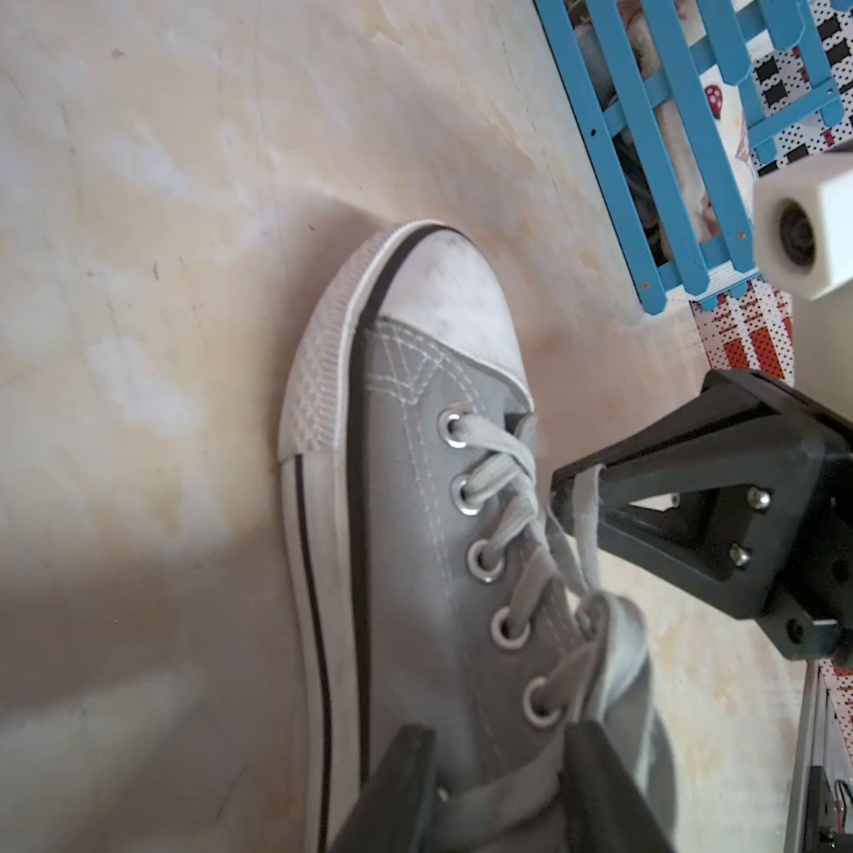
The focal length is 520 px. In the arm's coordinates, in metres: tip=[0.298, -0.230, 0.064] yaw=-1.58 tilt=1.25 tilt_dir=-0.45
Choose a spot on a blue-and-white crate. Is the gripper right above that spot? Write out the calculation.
Blue-and-white crate: at (708, 269)
Going straight down, the gripper lands at: (450, 759)
Gap right in the picture ≈ 0.258 m
Gap up in the picture ≈ 0.351 m
Picture right, in the arm's axes = (cos(yaw), sin(yaw)) = (cos(-1.58), sin(-1.58)) = (-0.009, -1.000)
Picture up, in the arm's axes = (-sin(yaw), cos(yaw)) = (1.000, -0.009)
Move = gap right · picture right + gap up · picture up = 0.258 · (-0.009, -1.000) + 0.351 · (1.000, -0.009) = (0.349, -0.261) m
New position = tip + move = (0.298, -0.230) + (0.349, -0.261) = (0.647, -0.491) m
Distance to move = √(0.349² + (-0.261)²) = 0.436 m
Lined up (within 0.02 m)? 0.436 ≥ 0.02, so no
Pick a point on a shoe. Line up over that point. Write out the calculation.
Shoe: at (449, 642)
Going straight down, the gripper lands at: (450, 759)
Gap right in the picture ≈ 0.000 m
Gap up in the picture ≈ 0.021 m
Picture right, in the arm's axes = (cos(yaw), sin(yaw)) = (cos(-1.58), sin(-1.58)) = (-0.009, -1.000)
Picture up, in the arm's axes = (-sin(yaw), cos(yaw)) = (1.000, -0.009)
Move = gap right · picture right + gap up · picture up = 0.000 · (-0.009, -1.000) + 0.021 · (1.000, -0.009) = (0.021, 0.000) m
New position = tip + move = (0.298, -0.230) + (0.021, 0.000) = (0.319, -0.230) m
Distance to move = √(0.021² + 0.000²) = 0.021 m
Lined up before the move (within 0.02 m)? 0.021 ≥ 0.02, so no
